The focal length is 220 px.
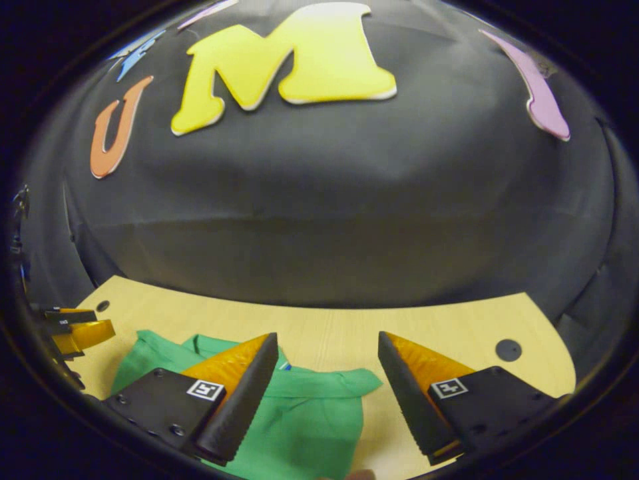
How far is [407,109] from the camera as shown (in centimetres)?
20.6

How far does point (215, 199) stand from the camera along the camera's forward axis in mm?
295

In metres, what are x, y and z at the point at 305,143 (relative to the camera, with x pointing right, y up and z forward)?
(-0.018, 0.140, 0.246)

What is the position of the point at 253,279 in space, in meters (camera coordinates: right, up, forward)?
(-0.113, -0.077, 0.351)

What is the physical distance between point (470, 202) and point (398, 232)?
120 millimetres

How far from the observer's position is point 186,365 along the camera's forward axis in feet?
0.687

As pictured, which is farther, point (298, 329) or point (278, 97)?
point (298, 329)

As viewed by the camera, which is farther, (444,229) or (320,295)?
(320,295)

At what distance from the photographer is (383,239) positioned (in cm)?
28.6

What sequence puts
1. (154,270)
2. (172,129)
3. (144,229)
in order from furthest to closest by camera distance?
(154,270)
(144,229)
(172,129)

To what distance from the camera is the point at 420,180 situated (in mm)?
241

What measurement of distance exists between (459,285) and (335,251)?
0.232 metres

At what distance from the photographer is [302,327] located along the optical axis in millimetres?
308

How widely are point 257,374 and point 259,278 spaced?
0.269m

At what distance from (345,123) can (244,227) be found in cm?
21.7

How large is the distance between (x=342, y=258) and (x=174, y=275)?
36.2cm

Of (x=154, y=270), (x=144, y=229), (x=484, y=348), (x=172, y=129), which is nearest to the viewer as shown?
(x=484, y=348)

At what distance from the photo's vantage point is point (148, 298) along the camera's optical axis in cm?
35.6

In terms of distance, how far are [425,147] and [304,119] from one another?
0.159 meters

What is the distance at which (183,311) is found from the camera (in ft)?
1.091

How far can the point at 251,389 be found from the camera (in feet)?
0.244

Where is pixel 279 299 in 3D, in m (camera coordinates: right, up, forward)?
(-0.071, -0.120, 0.365)

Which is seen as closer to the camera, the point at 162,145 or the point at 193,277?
the point at 162,145
